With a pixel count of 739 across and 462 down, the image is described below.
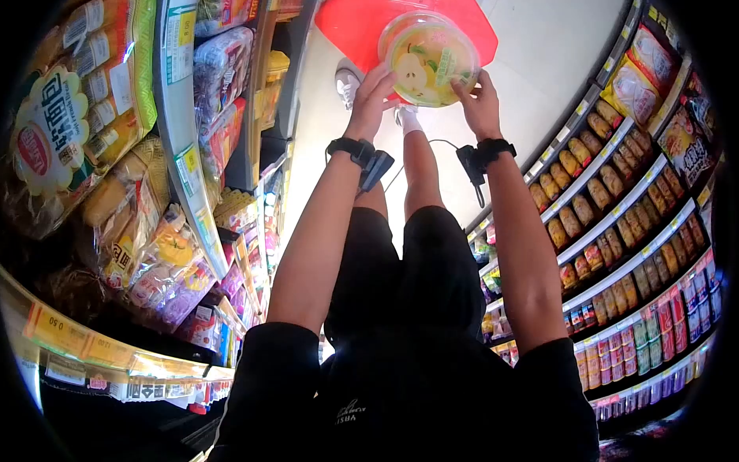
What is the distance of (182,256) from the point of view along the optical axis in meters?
0.329

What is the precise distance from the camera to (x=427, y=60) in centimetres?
33.0

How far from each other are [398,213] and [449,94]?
417 mm

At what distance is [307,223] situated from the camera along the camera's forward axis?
0.289 metres

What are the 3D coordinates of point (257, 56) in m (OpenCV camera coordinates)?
(-0.241, -0.379, 0.383)

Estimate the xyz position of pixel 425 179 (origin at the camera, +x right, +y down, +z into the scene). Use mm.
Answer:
(175, -161, 729)

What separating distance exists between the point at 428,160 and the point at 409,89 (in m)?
0.410

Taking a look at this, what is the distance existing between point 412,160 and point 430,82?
42.8cm

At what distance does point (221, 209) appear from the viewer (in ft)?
2.371

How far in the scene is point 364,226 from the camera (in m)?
0.675

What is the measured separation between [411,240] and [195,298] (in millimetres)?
548

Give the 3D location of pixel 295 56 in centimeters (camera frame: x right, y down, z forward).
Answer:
(-24.4, -58.6, 63.3)

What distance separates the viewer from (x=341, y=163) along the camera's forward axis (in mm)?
307

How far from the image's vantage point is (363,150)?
321mm

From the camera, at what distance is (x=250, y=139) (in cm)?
57.7

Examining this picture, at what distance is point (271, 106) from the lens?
755mm

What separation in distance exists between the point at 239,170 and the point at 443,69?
624 millimetres

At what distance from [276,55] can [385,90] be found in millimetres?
552
